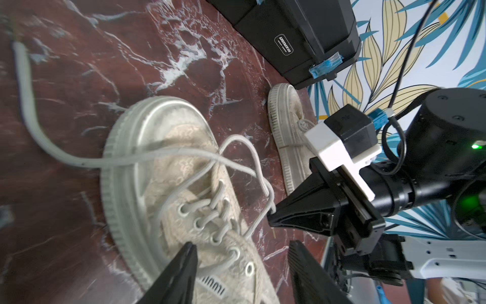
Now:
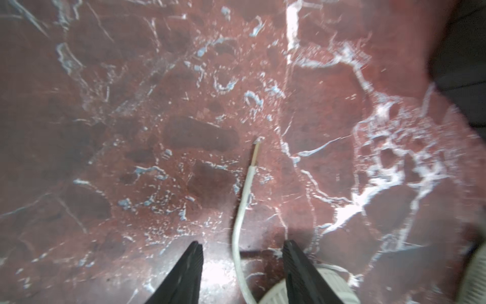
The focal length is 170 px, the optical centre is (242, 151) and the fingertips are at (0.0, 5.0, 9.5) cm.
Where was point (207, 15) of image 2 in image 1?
out of view
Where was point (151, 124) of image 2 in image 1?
out of view
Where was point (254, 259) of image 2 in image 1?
[85, 114]
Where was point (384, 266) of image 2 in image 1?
[219, 114]
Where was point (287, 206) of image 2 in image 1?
[103, 64]
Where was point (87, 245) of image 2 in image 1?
out of view
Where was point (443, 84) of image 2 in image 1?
out of view
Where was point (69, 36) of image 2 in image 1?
out of view
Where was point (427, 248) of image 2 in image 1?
[242, 102]
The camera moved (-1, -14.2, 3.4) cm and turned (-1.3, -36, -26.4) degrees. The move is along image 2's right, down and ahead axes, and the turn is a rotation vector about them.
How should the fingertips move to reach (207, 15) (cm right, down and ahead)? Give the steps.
In image 1: out of view, so can't triangulate
Depth by eye ≈ 12.3 cm
Right of the camera ≈ -2.5 cm
Down from the camera ≈ -9.2 cm
From the fingertips = (right, down, depth) - fingertips = (-2.5, -9.2, 12.3) - (0.0, 5.0, 9.5) = (-2.5, -14.2, 2.8) cm
Would closing now pinch that exact spot? no
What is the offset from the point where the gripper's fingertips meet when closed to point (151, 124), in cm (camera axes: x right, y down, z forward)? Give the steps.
In image 1: out of view, so can't triangulate
Depth by eye ≈ 11.5 cm
Right of the camera = (x - centre x) · depth / focal length = (151 - 242) · 11.5 / 170 = -6.2 cm
Down from the camera = (y - centre y) · depth / focal length = (124 - 151) · 11.5 / 170 = -1.8 cm
From the fingertips = (right, down, depth) - fingertips = (-6.2, -1.8, 11.5) - (0.0, 5.0, 9.5) = (-6.2, -6.8, 2.0) cm
Would closing now pinch that exact spot? no
